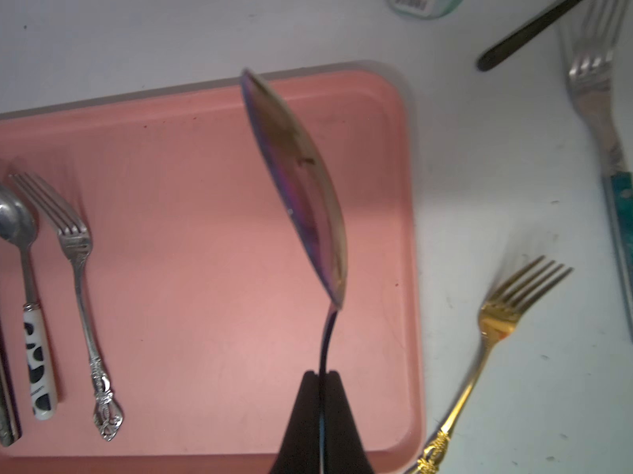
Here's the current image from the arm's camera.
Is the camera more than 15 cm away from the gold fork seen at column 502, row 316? Yes
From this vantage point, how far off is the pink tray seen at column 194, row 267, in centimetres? About 20.7 cm
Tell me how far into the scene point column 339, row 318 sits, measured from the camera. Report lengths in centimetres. About 20.0 cm
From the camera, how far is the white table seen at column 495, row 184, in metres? About 0.184 m
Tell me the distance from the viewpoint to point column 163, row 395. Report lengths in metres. About 0.219 m
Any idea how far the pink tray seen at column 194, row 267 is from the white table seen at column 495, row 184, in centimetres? About 22.7 cm
